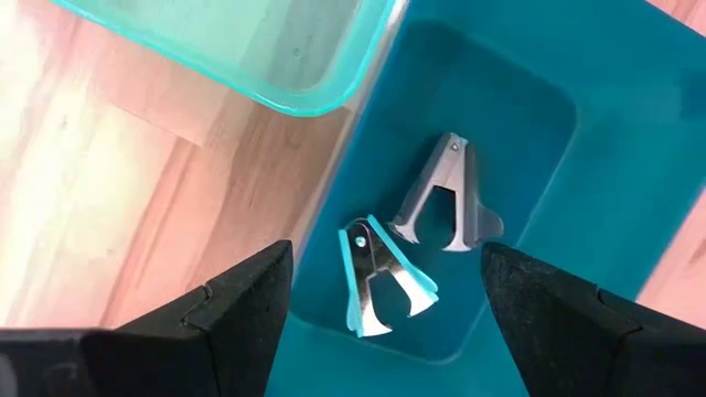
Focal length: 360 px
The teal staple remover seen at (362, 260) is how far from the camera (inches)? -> From the look of it, the teal staple remover seen at (362, 260) is 6.8 in from the camera.
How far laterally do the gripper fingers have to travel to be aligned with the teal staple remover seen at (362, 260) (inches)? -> Measured sideways from the fingers, the position of the teal staple remover seen at (362, 260) is 0.3 in left.
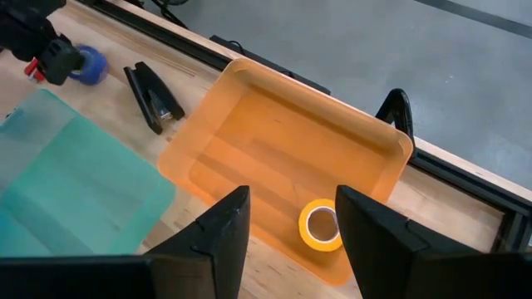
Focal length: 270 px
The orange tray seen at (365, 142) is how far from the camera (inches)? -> From the look of it, the orange tray seen at (365, 142) is 14.5 in from the camera.
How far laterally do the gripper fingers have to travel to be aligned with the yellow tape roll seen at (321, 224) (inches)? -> Measured sideways from the fingers, the position of the yellow tape roll seen at (321, 224) is 2.1 in right.
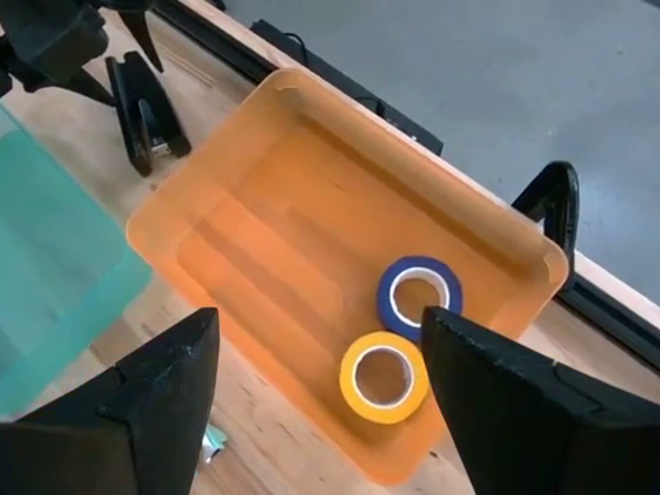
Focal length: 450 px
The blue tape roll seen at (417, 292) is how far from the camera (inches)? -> From the look of it, the blue tape roll seen at (417, 292) is 13.7 in from the camera.
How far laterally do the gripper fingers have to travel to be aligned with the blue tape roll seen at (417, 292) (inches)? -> Measured sideways from the fingers, the position of the blue tape roll seen at (417, 292) is 3.7 in right.
